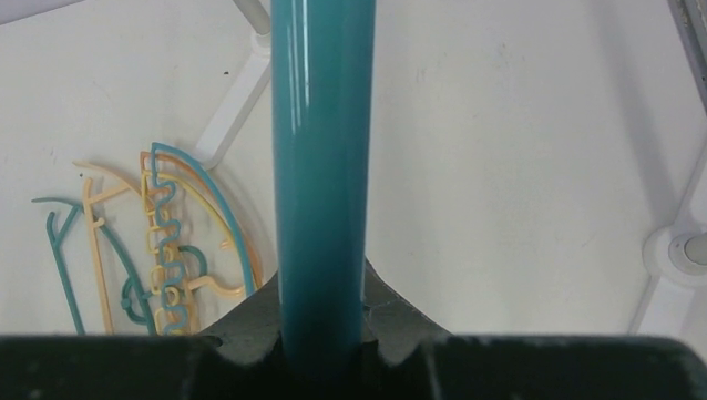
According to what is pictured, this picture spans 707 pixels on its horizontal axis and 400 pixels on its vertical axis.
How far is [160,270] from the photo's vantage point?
21.60 inches

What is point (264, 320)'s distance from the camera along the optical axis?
3.33 inches

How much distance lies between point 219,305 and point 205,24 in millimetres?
374

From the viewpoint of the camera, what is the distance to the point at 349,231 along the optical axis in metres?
0.067

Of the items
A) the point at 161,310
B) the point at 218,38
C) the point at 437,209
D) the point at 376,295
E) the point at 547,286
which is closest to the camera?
the point at 376,295

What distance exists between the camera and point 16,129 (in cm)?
66.5

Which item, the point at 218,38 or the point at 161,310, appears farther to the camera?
the point at 218,38

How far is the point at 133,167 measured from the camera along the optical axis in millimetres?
606

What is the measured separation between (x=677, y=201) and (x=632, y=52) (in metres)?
0.161

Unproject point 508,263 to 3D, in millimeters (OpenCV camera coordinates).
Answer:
(152, 63, 483)

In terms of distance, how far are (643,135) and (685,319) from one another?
177mm

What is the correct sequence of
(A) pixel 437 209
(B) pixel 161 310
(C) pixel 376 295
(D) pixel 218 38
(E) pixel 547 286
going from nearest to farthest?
(C) pixel 376 295, (E) pixel 547 286, (A) pixel 437 209, (B) pixel 161 310, (D) pixel 218 38

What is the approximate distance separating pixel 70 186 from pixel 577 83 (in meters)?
0.632

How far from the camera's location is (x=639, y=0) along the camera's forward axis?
0.519 metres

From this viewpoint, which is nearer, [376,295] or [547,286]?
[376,295]

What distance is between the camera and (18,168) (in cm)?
64.7

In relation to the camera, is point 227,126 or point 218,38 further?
point 218,38

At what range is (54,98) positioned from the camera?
2.179 feet

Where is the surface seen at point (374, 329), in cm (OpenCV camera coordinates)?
(0.3, 2.2, 8.2)

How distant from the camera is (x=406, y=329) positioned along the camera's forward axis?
0.082m

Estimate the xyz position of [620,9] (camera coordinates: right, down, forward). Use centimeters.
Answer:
(28.4, -20.4, 52.1)

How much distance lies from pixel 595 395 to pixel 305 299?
4.5 centimetres

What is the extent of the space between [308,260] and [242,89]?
544 millimetres
